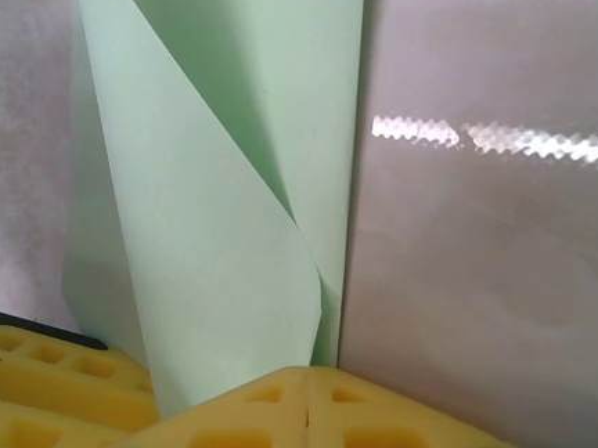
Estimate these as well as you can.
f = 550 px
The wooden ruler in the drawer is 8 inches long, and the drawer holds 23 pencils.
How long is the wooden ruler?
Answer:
8 inches
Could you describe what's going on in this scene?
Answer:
A pale green sheet that looks like paper is folded or curled over itself on a greyish-pink surface. Yellow gripper fingers with cut-out holes reach in from the bottom, and a bright, wavy reflection shines on the surface at the right.
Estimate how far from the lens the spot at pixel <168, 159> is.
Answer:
10.3 cm
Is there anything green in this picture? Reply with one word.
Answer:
Yes
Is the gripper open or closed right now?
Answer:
The gripper looks closed, with its yellow fingertips meeting.
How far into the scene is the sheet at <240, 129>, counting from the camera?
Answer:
9.7 cm
